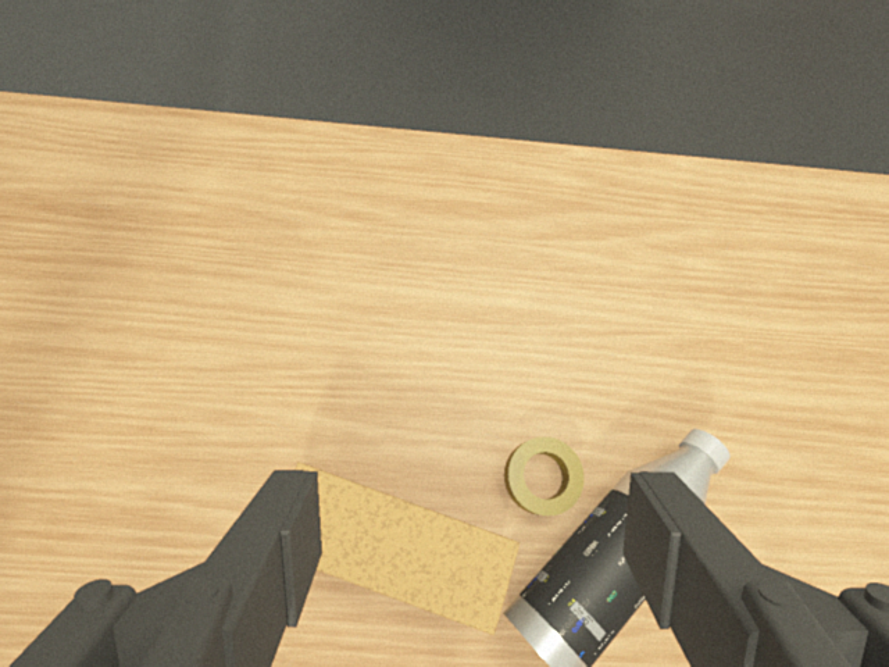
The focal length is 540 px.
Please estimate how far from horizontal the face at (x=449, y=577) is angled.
Approximately 0 degrees
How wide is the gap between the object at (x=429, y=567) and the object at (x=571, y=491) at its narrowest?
Approximately 2.3 centimeters
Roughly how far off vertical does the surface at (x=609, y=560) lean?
Approximately 69 degrees
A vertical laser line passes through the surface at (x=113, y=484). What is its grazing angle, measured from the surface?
Approximately 90 degrees
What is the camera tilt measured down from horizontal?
Approximately 73 degrees
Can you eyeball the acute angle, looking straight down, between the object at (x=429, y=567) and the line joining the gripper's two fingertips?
Approximately 19 degrees
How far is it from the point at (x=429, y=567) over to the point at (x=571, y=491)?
Approximately 11.6 centimeters
